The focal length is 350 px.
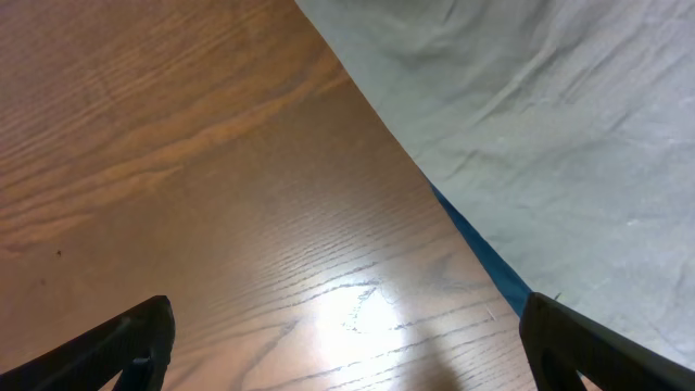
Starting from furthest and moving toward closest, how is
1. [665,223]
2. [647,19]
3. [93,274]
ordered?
[93,274] → [665,223] → [647,19]

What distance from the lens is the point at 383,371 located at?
348 millimetres

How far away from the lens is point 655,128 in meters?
0.289

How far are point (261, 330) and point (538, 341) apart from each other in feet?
1.029

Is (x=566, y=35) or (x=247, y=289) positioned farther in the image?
(x=247, y=289)

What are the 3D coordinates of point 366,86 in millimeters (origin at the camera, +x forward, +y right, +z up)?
(303, 19, 92)

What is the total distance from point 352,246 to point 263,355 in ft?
0.486

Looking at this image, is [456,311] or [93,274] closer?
[456,311]

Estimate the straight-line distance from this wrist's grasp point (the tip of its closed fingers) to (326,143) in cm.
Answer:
23.6

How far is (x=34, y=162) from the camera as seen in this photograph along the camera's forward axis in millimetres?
339

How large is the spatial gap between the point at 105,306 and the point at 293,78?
0.988 feet

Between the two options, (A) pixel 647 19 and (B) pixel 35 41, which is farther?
(B) pixel 35 41

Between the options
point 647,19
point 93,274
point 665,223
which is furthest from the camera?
point 93,274

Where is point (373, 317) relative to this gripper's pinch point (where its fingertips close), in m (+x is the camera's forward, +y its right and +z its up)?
(0.245, 0.028, -0.085)

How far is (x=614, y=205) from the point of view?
30.2 cm

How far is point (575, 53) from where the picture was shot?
0.284 metres

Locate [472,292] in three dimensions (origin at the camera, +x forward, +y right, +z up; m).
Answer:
(0.329, 0.120, -0.092)

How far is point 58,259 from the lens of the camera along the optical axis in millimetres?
355

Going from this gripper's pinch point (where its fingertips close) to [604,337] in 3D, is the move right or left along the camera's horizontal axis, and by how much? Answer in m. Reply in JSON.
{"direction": "right", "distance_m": 0.050}

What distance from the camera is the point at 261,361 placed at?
35.7 cm

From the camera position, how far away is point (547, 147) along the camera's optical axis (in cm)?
29.8

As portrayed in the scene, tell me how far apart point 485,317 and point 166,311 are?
309mm

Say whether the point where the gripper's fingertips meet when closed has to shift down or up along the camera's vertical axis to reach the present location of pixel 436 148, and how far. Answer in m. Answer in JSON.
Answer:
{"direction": "up", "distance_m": 0.075}

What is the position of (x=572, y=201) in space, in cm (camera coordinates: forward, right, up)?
(30.4, 19.9, -0.6)

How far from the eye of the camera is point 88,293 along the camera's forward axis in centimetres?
35.9

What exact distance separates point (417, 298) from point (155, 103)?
0.994 feet

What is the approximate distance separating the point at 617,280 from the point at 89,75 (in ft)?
1.690
